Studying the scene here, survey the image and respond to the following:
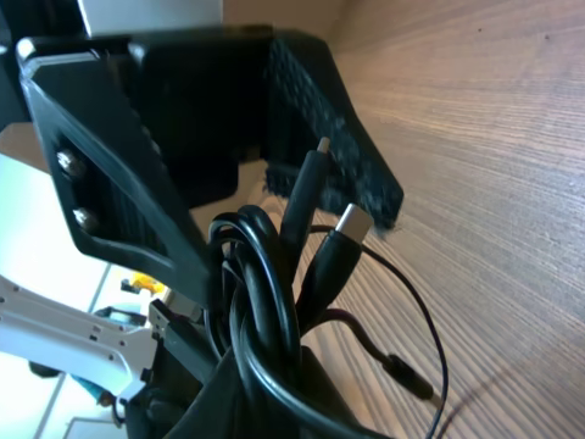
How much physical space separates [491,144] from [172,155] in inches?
11.24

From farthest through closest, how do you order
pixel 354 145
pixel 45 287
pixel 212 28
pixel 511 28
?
pixel 45 287, pixel 511 28, pixel 212 28, pixel 354 145

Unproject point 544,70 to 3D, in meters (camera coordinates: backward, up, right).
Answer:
(-0.321, 0.118, 0.199)

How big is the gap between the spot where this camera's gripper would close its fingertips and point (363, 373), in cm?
30.1

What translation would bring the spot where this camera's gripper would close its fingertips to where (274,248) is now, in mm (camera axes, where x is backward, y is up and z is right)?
(4, 28, 1)

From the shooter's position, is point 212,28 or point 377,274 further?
point 377,274

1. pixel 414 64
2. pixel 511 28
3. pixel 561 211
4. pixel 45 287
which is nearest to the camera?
pixel 561 211

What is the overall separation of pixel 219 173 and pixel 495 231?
0.229 meters

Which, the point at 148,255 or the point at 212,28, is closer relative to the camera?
the point at 148,255

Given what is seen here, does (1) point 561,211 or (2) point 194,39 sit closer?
(2) point 194,39

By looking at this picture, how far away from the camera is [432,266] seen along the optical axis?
1.127ft

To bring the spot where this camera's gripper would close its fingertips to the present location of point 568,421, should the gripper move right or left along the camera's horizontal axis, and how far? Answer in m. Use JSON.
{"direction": "right", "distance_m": 0.151}

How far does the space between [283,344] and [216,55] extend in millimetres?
104

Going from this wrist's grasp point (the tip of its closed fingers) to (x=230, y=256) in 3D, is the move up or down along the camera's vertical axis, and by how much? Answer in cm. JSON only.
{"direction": "up", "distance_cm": 2.6}

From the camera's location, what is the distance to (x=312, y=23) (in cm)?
86.1

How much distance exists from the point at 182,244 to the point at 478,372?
0.252 m

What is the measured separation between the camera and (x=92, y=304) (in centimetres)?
234.9

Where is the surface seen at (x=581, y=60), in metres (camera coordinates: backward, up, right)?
(-0.294, 0.115, 0.209)

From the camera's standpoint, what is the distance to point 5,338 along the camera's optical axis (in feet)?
1.118

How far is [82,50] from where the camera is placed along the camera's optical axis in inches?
4.96

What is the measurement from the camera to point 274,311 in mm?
84

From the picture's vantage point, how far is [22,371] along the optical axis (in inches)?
88.95

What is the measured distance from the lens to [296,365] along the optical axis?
3.07 inches

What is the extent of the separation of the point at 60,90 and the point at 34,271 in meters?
2.633

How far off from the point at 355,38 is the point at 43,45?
70.0cm

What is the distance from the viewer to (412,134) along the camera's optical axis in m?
0.446

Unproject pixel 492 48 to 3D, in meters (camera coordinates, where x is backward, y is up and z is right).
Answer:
(-0.384, 0.164, 0.191)
